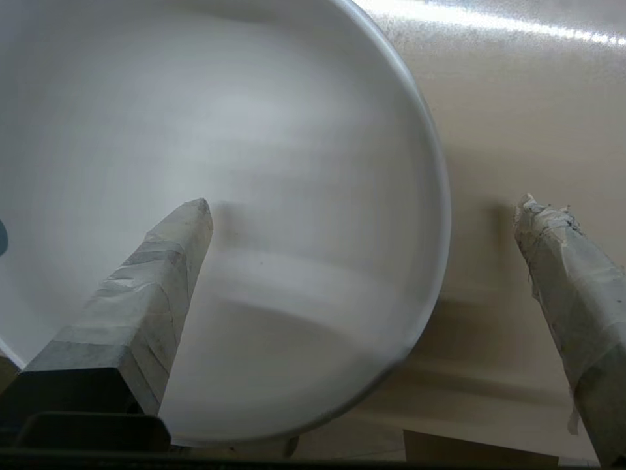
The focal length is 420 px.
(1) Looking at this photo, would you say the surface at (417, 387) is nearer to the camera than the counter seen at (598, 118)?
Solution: Nope.
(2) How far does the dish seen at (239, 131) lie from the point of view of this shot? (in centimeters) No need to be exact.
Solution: Approximately 13 centimeters.
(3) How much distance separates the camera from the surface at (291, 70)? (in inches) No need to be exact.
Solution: Approximately 5 inches.
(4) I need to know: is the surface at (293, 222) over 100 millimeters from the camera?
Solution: Yep.
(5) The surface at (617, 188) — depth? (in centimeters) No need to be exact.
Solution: Approximately 14 centimeters.
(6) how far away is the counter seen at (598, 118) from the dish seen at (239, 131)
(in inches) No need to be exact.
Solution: Approximately 5 inches.
